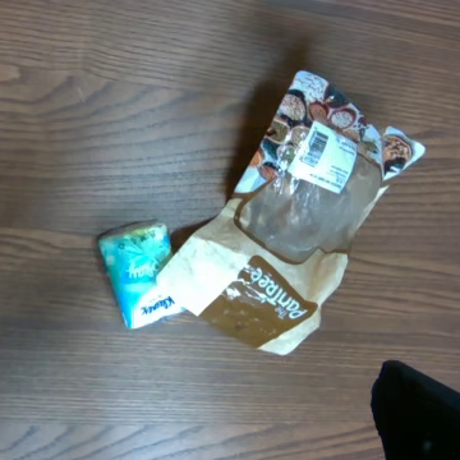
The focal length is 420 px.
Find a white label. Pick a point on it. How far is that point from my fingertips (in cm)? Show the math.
Where the fingertips would meet: pixel (171, 378), depth ≈ 9.5 cm
White label: pixel (321, 165), depth ≈ 29.6 cm
Ahead = object depth − fingertip depth = 29.6 − 9.5 = 20.1 cm
Right of the fingertips ≈ 10.5 cm
Down from the fingertips ≈ -8.1 cm
Total distance = √(ahead² + right² + down²) = √(20.1² + 10.5² + (-8.1)²) = 24.1 cm
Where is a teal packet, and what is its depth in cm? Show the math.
Location: (134, 247)
Edges: (128, 225), (160, 319)
Size in the image = √((160 − 128)² + (319 − 225)²) = 99 px
Real size ≈ 7.6 cm
Distance = focal length × real size ÷ size in the image = 420 × 7.6 ÷ 99 = 32.2 cm
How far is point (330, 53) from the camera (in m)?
0.353
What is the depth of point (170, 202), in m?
0.341
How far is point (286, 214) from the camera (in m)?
0.317
